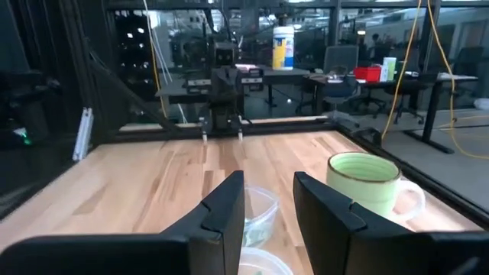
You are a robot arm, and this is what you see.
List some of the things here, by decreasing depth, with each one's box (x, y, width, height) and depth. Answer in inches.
1. office chair: [443, 47, 41, 60], 159.2 in
2. office chair: [322, 76, 39, 52], 115.4 in
3. office chair: [296, 45, 62, 70], 115.0 in
4. red box: [354, 66, 27, 16], 101.3 in
5. black desk: [260, 66, 50, 42], 51.0 in
6. wipes canister: [273, 26, 21, 44], 50.5 in
7. clear plastic container: [242, 186, 37, 61], 15.1 in
8. green mug: [326, 152, 100, 70], 11.4 in

